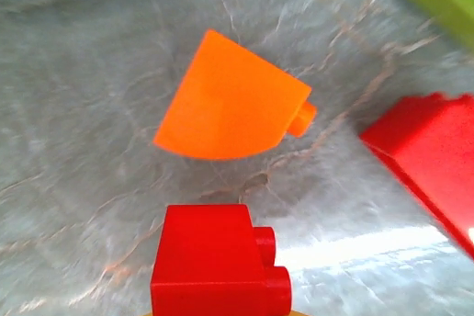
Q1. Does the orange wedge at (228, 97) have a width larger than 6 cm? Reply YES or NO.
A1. NO

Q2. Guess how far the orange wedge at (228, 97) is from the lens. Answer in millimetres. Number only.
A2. 89

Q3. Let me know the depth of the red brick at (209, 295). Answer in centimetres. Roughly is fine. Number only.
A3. 6

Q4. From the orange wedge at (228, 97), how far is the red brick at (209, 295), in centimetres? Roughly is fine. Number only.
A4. 5

